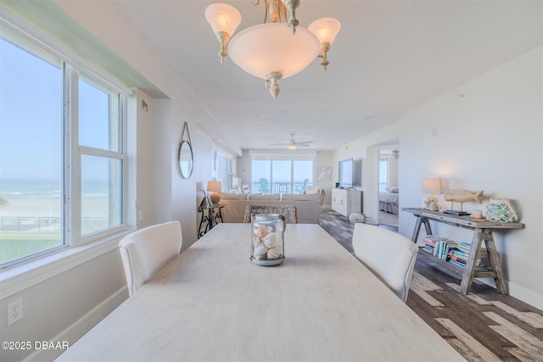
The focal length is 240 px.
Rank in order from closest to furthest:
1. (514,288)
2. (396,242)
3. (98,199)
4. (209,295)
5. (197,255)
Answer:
(209,295) < (396,242) < (197,255) < (98,199) < (514,288)

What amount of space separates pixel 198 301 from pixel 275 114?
3972 millimetres

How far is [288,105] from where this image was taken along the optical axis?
384 centimetres

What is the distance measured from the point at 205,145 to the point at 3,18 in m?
3.83

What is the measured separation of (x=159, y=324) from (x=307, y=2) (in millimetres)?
1953

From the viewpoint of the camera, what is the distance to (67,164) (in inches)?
65.7

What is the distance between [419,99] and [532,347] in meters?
3.06

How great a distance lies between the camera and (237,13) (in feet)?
3.93

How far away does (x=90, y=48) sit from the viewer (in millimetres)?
1663

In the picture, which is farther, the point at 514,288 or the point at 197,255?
the point at 514,288

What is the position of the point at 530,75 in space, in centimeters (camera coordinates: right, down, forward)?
(244, -99, 222)

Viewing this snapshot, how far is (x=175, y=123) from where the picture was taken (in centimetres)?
278

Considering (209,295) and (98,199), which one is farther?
(98,199)

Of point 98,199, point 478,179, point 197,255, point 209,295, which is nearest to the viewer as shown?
point 209,295

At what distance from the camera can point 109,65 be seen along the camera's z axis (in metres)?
1.90

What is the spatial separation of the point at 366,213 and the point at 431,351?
256 inches

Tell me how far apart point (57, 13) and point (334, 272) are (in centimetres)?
204

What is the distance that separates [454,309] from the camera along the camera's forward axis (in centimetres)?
214

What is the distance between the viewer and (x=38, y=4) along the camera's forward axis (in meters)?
1.26

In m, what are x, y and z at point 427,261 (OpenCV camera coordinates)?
(2.24, 1.16, 3.39)

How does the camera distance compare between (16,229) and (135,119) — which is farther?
(135,119)

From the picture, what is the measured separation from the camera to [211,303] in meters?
0.80

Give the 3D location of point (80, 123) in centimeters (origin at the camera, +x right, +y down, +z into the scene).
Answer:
(-144, -44, 178)
